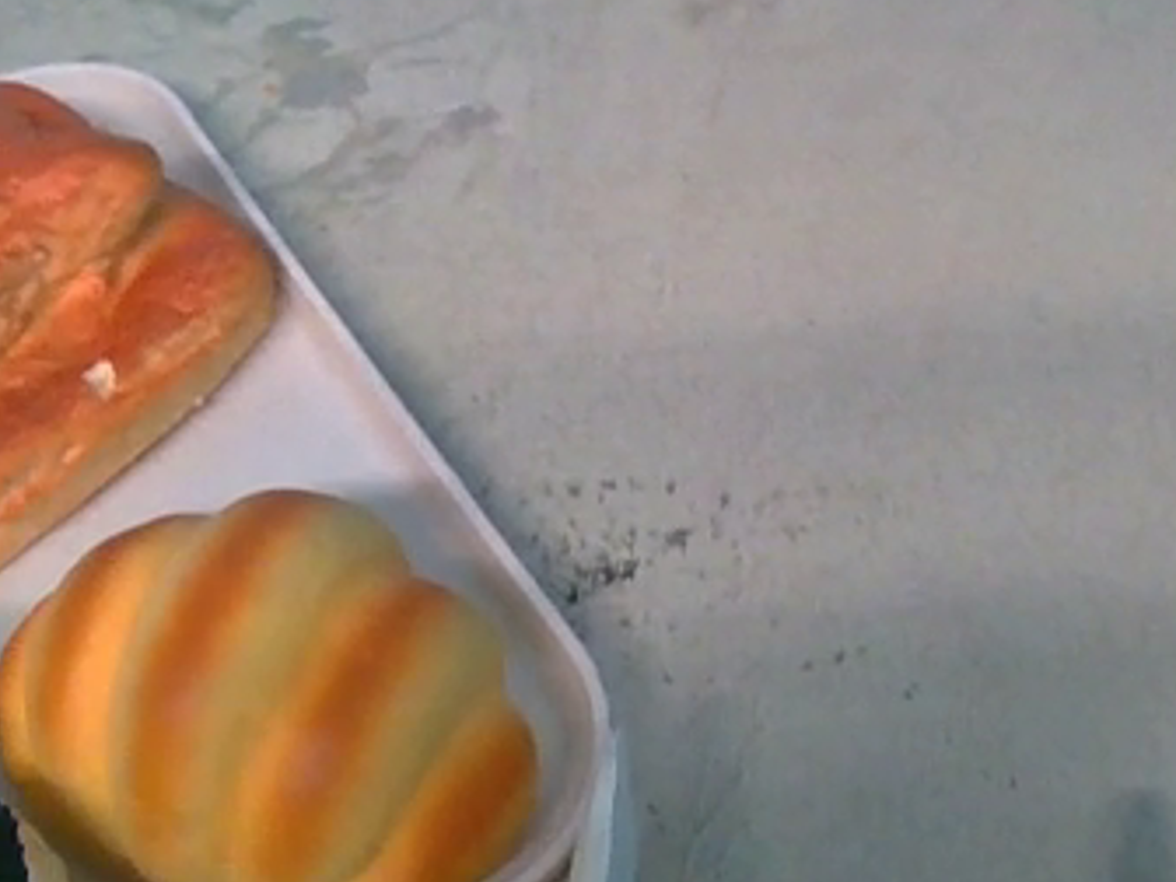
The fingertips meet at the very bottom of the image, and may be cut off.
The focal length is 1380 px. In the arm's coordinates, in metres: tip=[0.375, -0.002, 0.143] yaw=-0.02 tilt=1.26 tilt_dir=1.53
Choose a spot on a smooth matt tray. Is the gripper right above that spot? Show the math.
Smooth matt tray: at (369, 428)
Where the gripper would land: below the image
Gap right in the image ≈ -0.063 m
Gap up in the image ≈ 0.158 m
Image right, in the arm's axes = (cos(yaw), sin(yaw)) = (cos(-0.02), sin(-0.02)) = (1.000, -0.020)
Image up, in the arm's axes = (-sin(yaw), cos(yaw)) = (0.020, 1.000)
Move = gap right × image right + gap up × image up = -0.063 × (1.000, -0.020) + 0.158 × (0.020, 1.000) = (-0.060, 0.159) m
Target = tip + move = (0.375, -0.002) + (-0.060, 0.159) = (0.315, 0.157) m
Distance to move = √((-0.060)² + 0.159²) = 0.170 m
Lined up (within 0.02 m)? 0.170 ≥ 0.02, so no
